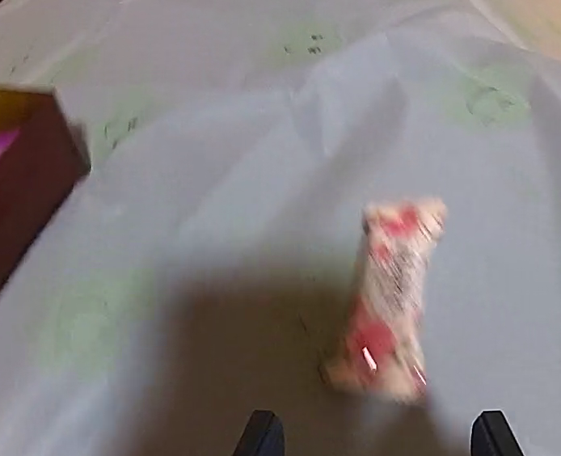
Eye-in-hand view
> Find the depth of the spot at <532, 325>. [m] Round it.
0.17 m
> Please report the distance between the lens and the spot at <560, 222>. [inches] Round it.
8 in
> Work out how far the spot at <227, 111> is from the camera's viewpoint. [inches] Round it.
10 in
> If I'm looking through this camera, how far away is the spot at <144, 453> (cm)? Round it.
17 cm
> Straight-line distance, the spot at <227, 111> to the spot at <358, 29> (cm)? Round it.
10 cm
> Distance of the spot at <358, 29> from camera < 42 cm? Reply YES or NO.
YES
